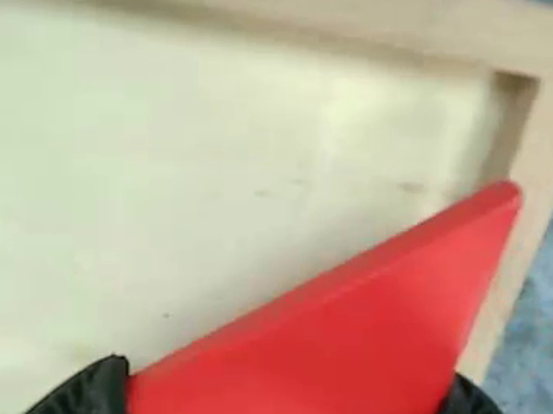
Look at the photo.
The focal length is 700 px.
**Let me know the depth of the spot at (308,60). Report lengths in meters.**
about 0.108 meters

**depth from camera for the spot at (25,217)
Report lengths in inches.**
about 4.5 inches

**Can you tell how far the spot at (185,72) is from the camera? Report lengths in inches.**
about 4.3 inches

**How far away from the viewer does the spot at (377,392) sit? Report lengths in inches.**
about 4.1 inches

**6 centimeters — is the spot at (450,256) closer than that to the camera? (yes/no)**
no

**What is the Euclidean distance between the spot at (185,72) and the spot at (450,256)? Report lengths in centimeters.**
about 4.8 centimeters

